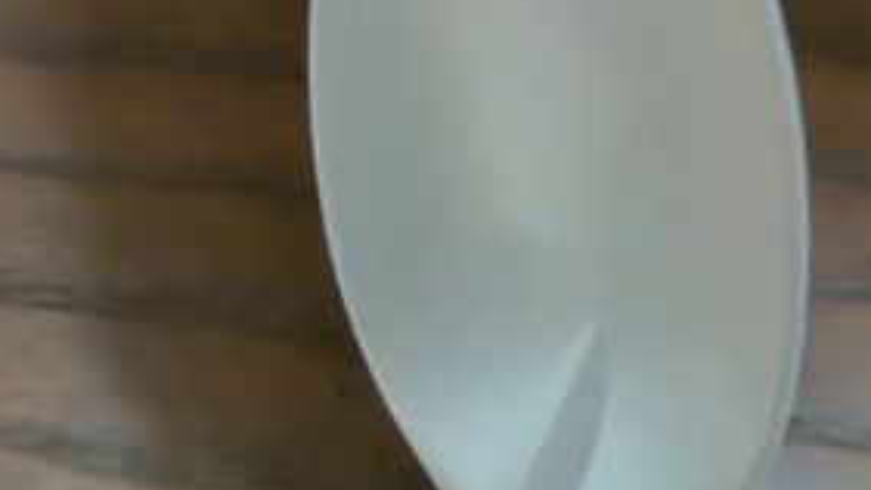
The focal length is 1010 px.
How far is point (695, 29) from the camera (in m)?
0.07
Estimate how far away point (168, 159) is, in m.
0.08
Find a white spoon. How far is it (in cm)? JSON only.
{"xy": [556, 103], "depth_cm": 7.3}
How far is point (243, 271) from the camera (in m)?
0.09
